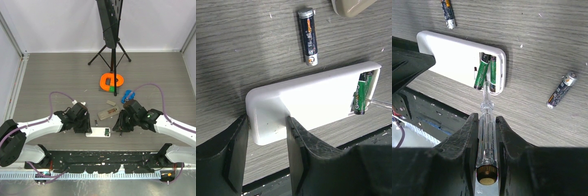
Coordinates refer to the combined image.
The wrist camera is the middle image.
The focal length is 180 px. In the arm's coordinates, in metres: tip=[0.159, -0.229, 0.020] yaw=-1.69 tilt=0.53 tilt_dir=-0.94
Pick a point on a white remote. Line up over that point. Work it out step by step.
White remote: at (309, 98)
Where the gripper would land: (266, 120)
Error right in the picture: about 0.036 m
Error up in the picture: about 0.016 m
Picture right, in the arm's axes = (cos(yaw), sin(yaw)) = (cos(-1.69), sin(-1.69)) = (-0.119, -0.993)
Picture up, in the arm's axes = (-sin(yaw), cos(yaw)) = (0.993, -0.119)
Move = error right * picture right + error up * picture up = 0.036 * (-0.119, -0.993) + 0.016 * (0.993, -0.119) = (0.012, -0.038) m
Goal = tip + move = (0.159, -0.229) + (0.012, -0.038) = (0.171, -0.267) m
Length of the move = sqrt(0.012^2 + (-0.038)^2) = 0.040 m
Already lined up (within 0.02 m)? 0.040 >= 0.02, so no
